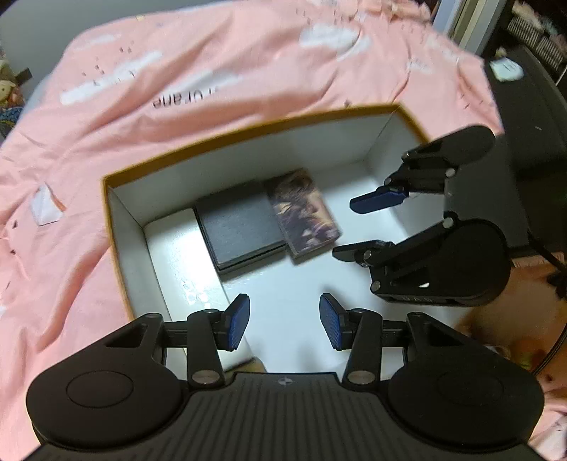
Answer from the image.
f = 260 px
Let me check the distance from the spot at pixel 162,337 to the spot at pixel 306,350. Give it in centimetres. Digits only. 18.6
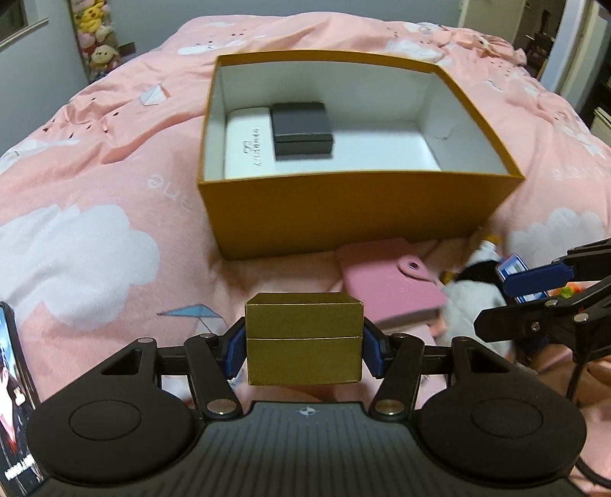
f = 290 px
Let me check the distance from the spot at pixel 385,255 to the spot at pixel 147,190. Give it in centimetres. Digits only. 21.5
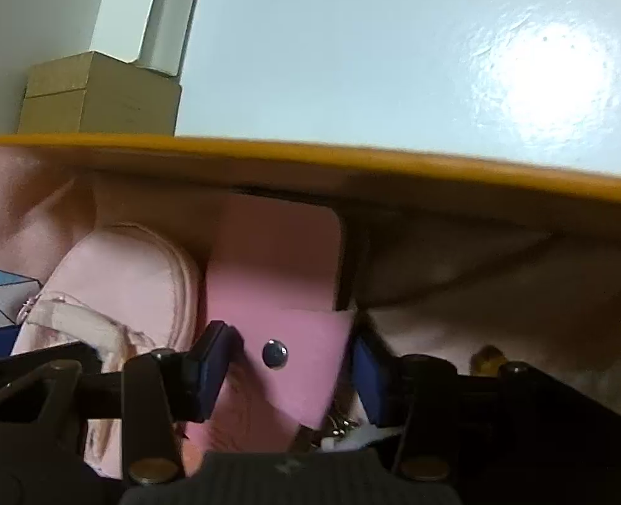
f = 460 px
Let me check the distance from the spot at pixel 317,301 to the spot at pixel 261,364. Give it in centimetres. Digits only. 2.6
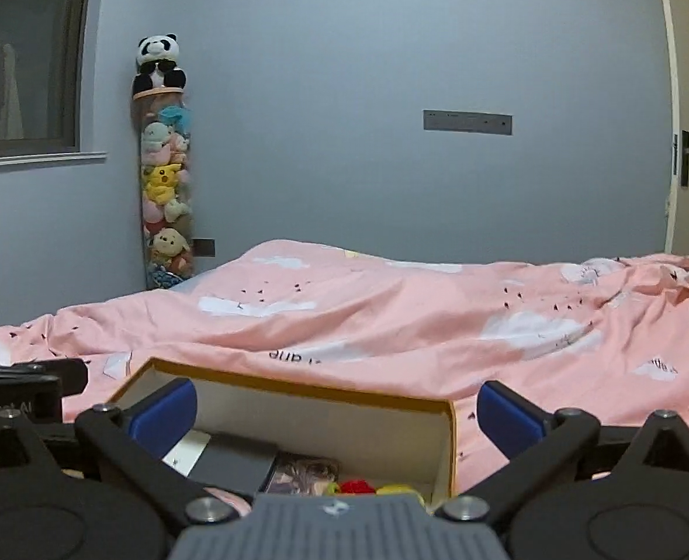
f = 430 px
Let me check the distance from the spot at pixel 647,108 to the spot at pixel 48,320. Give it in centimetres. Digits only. 229.2
